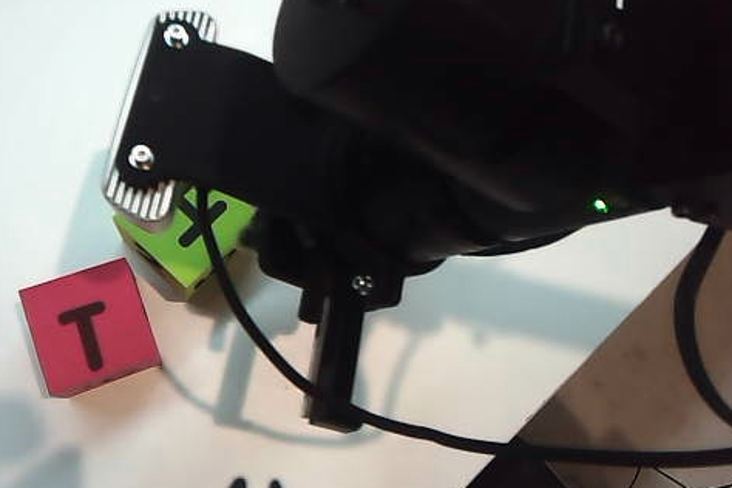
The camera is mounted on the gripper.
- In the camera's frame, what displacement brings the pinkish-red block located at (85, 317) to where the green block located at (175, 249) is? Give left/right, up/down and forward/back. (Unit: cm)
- 3.8 centimetres right, then 3.1 centimetres up, then 1.5 centimetres forward
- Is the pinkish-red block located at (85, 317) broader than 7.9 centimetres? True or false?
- false
